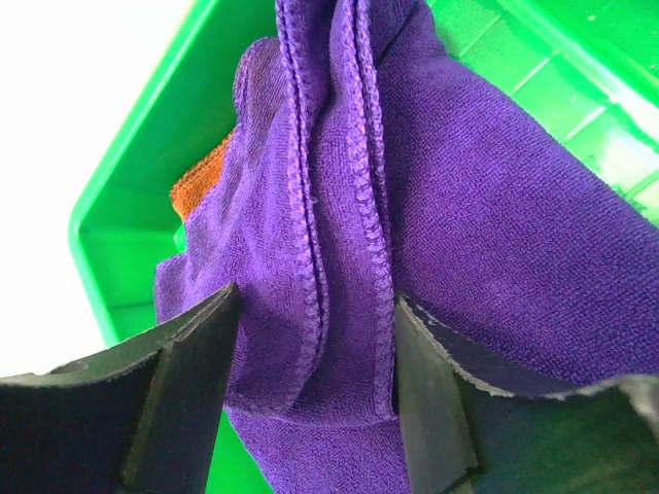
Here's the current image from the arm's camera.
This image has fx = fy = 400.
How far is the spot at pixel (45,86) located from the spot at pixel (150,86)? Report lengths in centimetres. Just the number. 27.8
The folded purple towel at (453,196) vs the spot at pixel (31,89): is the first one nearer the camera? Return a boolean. True
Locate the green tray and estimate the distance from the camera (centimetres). (134,175), 20.8 cm
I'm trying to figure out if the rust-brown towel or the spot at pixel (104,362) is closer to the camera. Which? spot at pixel (104,362)
